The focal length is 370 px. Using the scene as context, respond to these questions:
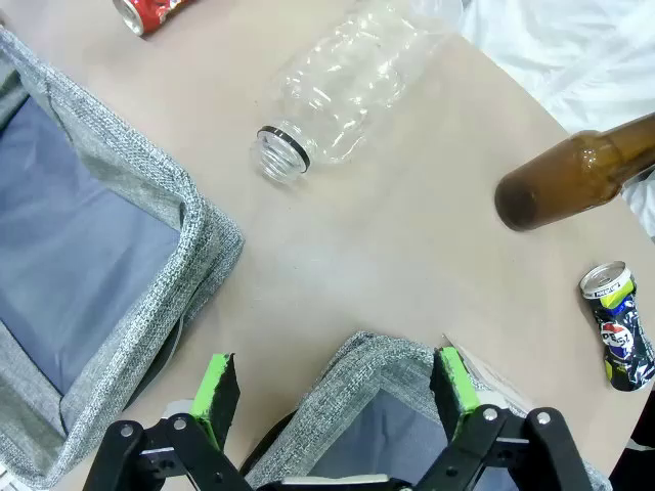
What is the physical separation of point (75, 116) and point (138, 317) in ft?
0.369

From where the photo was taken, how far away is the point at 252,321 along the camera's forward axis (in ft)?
0.843

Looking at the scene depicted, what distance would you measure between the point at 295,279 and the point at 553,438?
0.211 metres

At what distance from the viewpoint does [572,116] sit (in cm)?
34.0

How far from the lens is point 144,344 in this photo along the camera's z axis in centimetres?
16.2

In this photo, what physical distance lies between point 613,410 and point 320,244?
37.1 centimetres

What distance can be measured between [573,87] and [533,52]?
5.9cm

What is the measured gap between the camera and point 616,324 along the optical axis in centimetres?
26.9

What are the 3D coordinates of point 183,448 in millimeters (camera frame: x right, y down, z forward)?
(-37, 50, 80)

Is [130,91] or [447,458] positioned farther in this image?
[130,91]

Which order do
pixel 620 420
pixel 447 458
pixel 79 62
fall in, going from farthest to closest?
pixel 620 420 > pixel 79 62 > pixel 447 458

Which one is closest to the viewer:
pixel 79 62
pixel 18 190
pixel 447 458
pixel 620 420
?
pixel 447 458

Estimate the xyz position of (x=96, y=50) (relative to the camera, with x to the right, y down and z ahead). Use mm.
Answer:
(-224, -195, 269)

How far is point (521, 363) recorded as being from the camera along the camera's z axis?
28.5 centimetres

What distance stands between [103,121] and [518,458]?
0.218 m

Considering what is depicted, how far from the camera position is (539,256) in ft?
0.993

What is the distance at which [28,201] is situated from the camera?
23.6 centimetres

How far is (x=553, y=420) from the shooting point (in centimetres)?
8.0

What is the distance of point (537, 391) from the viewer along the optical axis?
0.929ft

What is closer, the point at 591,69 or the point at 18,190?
the point at 18,190

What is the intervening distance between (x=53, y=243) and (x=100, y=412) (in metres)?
0.158

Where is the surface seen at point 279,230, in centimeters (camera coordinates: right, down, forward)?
(-3.6, -1.6, 27.0)

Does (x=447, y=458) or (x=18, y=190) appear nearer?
(x=447, y=458)
